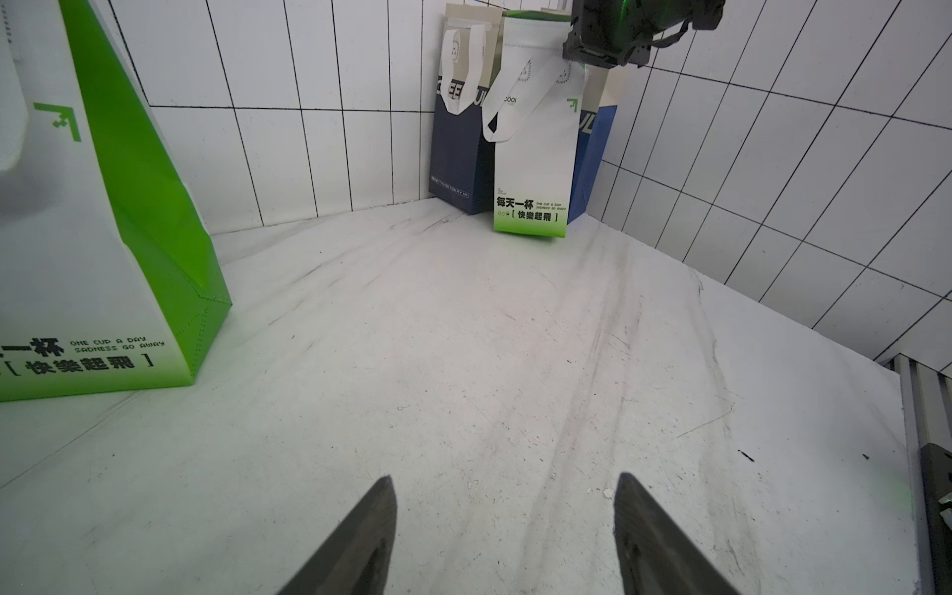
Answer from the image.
Is the takeout bag located at 114,294 less than 6.1 inches from where the fingers end?
A. Yes
B. No
-> B. No
